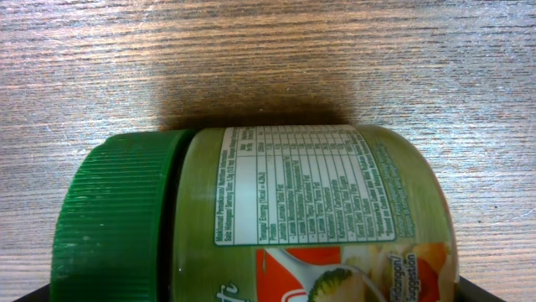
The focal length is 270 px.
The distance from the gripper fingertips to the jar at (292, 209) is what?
3.7 centimeters.
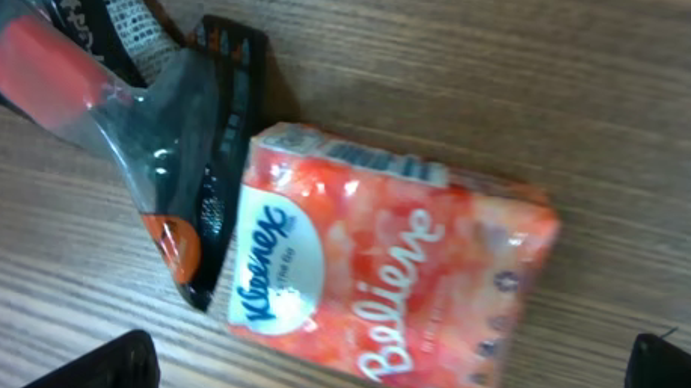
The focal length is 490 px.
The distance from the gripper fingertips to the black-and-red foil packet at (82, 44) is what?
10.7 centimeters.
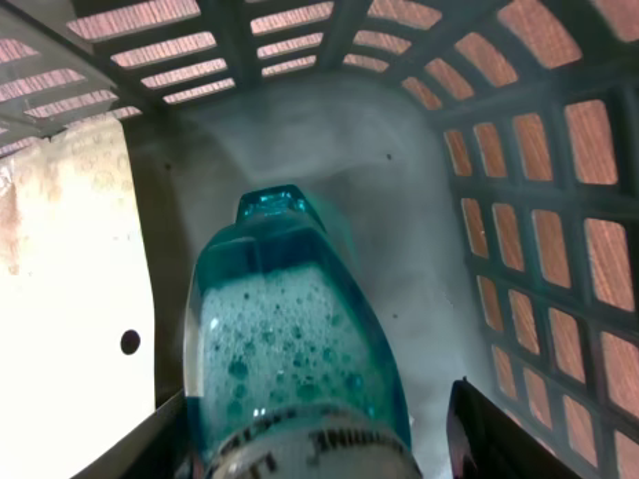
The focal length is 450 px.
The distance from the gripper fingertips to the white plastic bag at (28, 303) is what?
11.1 centimeters.
